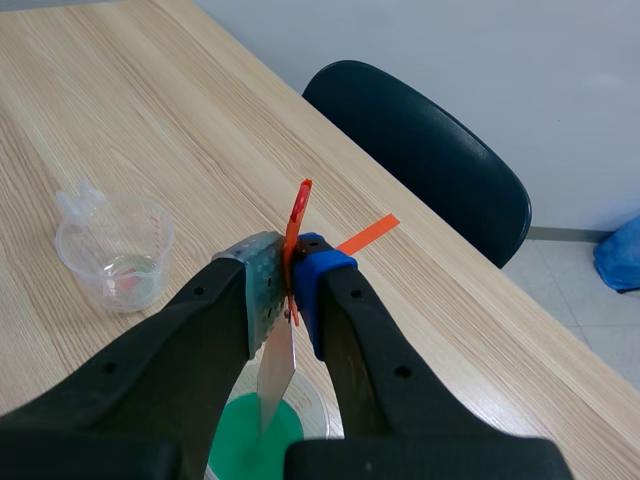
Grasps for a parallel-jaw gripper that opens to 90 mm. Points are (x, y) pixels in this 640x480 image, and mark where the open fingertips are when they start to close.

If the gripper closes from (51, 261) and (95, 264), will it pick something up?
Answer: Yes

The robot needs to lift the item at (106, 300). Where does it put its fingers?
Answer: [[54, 244], [99, 244]]

